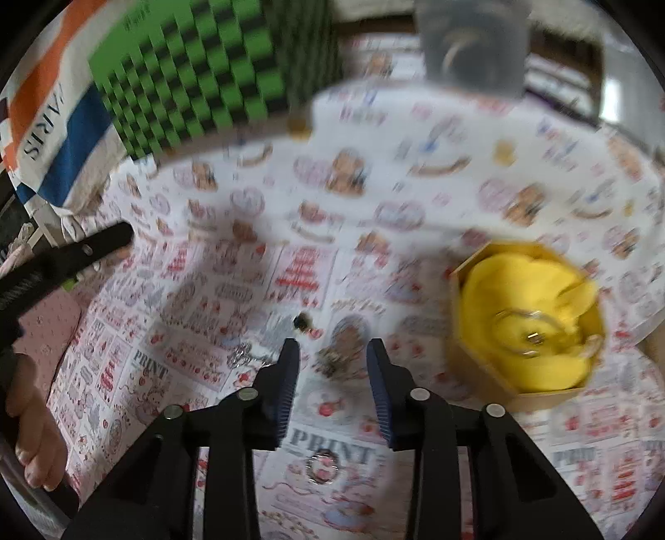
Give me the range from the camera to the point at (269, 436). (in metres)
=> 0.066 metres
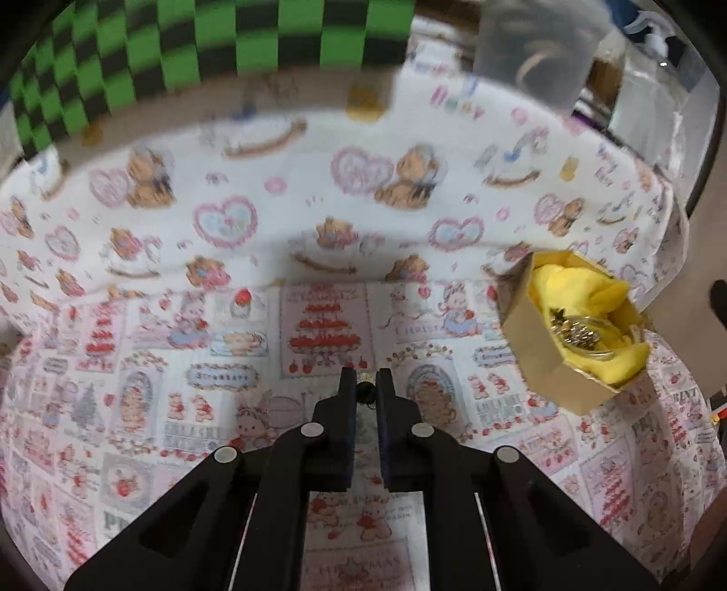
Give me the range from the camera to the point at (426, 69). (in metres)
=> 0.084 metres
